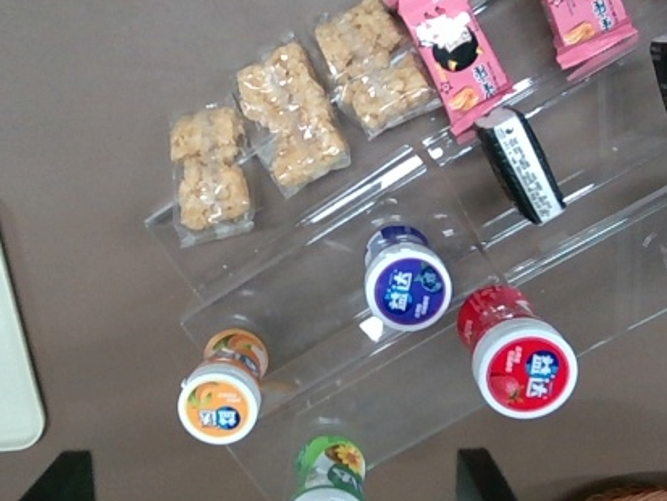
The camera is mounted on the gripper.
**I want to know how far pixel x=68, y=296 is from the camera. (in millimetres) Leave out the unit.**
586

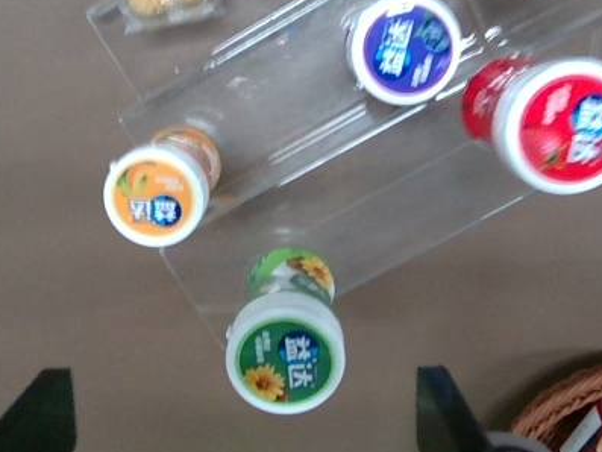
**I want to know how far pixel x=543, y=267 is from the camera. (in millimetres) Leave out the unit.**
500

